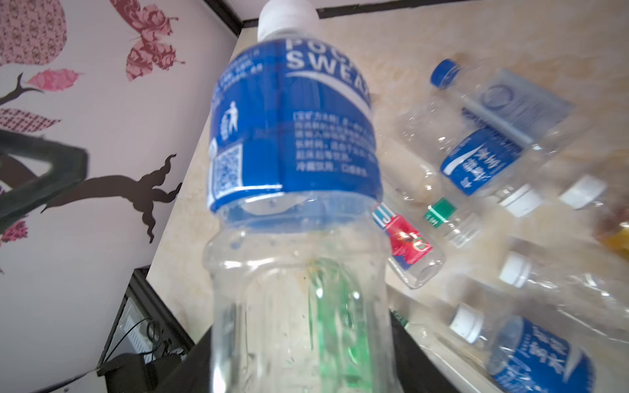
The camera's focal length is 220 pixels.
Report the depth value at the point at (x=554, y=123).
216 millimetres
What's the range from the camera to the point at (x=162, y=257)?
579 millimetres
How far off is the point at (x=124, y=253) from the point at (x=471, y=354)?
771 millimetres
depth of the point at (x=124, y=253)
605 millimetres
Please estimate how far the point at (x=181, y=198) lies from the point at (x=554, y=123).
692 millimetres
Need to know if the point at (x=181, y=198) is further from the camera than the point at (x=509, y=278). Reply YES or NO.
YES
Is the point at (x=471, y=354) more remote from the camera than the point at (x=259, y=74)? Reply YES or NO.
YES
